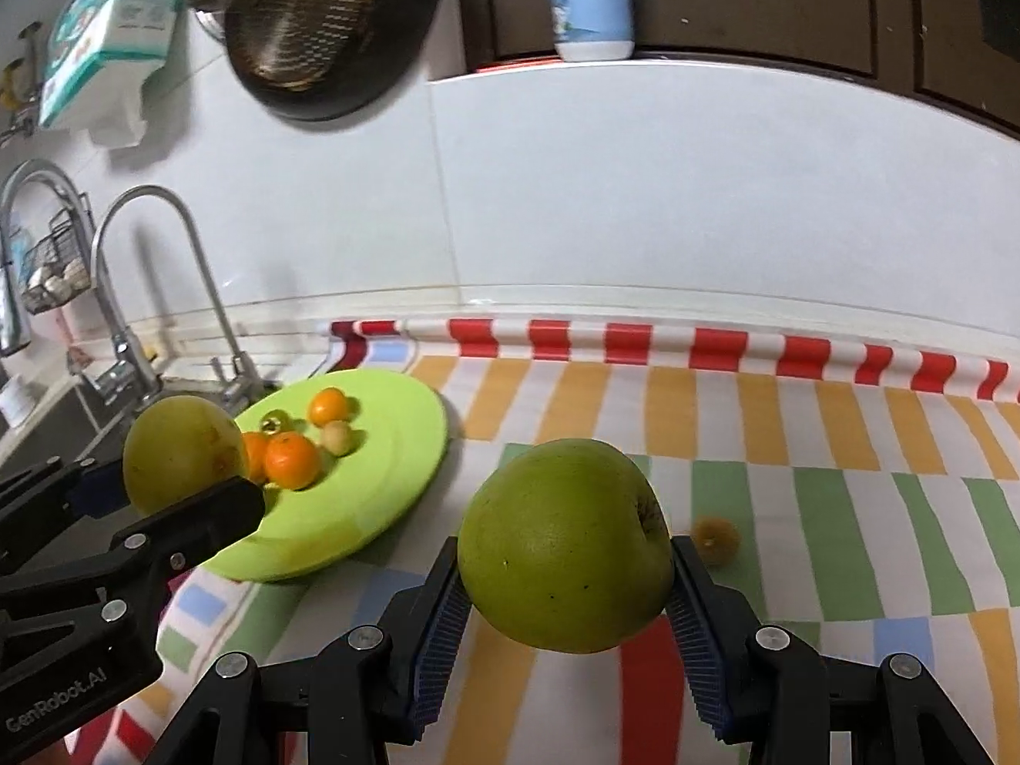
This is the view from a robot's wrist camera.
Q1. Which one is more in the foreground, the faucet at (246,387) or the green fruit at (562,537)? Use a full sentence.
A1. Of the faucet at (246,387) and the green fruit at (562,537), nearest the camera position is the green fruit.

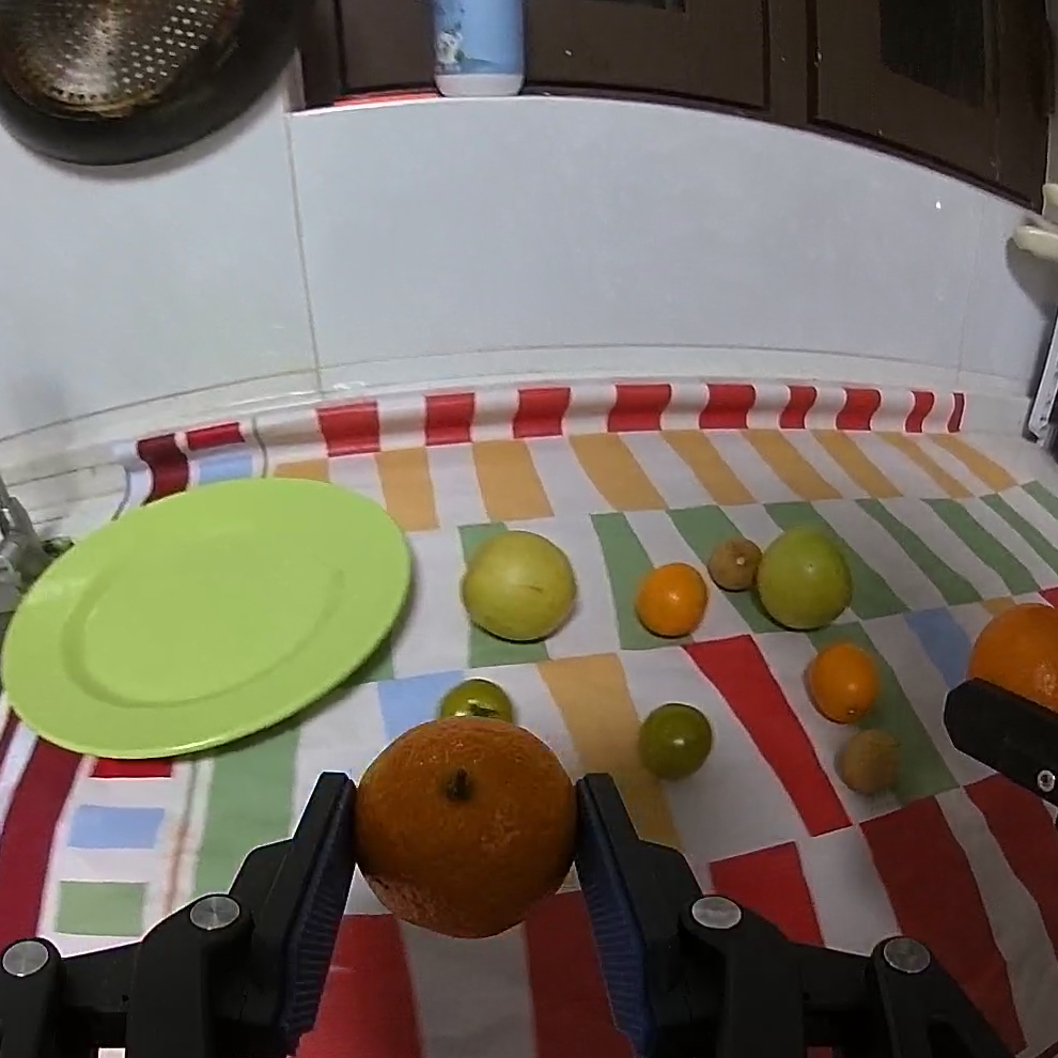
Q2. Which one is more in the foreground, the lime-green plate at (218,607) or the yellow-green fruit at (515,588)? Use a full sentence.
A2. Of the lime-green plate at (218,607) and the yellow-green fruit at (515,588), nearest the camera position is the yellow-green fruit.

